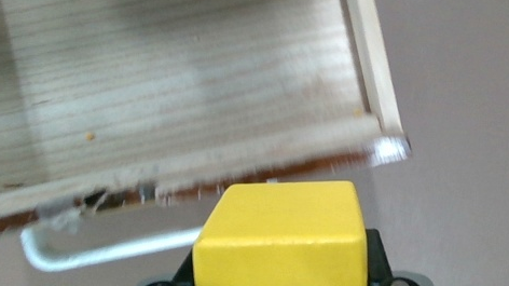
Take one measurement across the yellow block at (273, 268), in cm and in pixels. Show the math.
Physical size ≈ 4.9 cm
Edge pixels: (194, 268), (366, 268)
Apparent size = 366 - 194 = 172 px
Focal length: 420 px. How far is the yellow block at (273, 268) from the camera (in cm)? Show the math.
Distance from the camera = focal length × physical size / apparent size = 420 × 4.9 / 172 = 12.0 cm
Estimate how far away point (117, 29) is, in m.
0.292
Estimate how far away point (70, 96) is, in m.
0.292
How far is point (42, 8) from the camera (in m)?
0.292
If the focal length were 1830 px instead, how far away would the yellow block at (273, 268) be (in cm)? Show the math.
Distance from the camera = focal length × physical size / apparent size = 1830 × 4.9 / 172 = 52.1 cm
